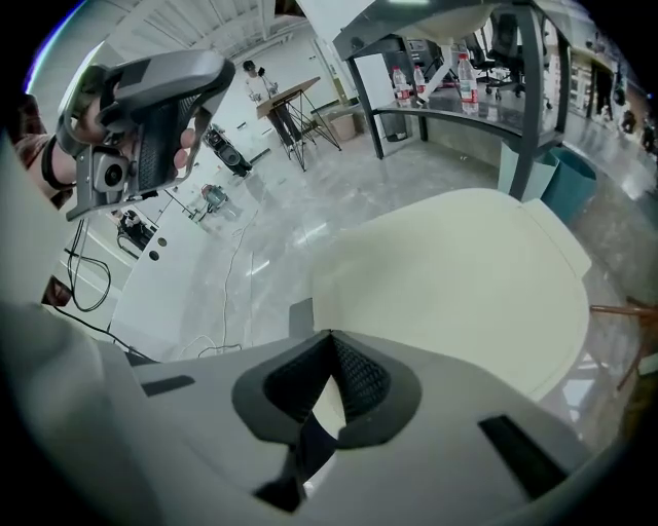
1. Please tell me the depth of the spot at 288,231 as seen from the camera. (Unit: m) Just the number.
0.995
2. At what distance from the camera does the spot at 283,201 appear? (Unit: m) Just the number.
1.295
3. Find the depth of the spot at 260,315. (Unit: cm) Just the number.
71.0
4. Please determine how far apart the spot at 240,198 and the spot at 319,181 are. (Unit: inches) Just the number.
62.8
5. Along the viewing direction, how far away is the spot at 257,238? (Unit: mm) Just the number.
1129
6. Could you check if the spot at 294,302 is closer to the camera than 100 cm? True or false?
True
